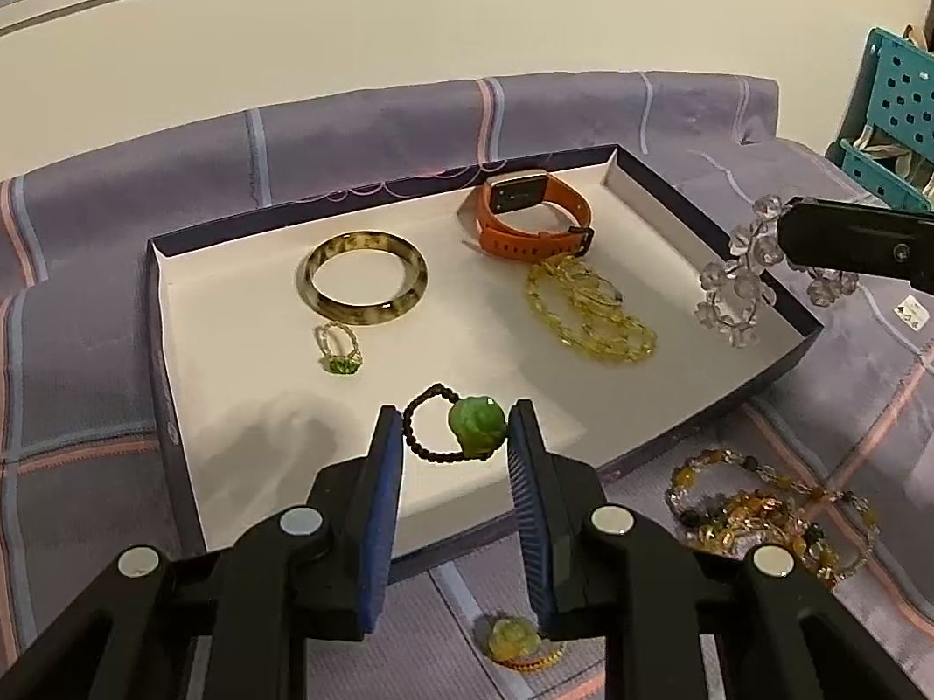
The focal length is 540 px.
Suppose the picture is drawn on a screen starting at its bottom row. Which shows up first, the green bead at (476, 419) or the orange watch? the green bead
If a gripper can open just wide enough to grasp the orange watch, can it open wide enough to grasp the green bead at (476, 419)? yes
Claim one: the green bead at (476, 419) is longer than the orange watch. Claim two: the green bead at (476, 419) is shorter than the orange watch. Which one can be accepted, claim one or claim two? claim two
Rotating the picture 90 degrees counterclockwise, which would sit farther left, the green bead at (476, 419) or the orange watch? the orange watch
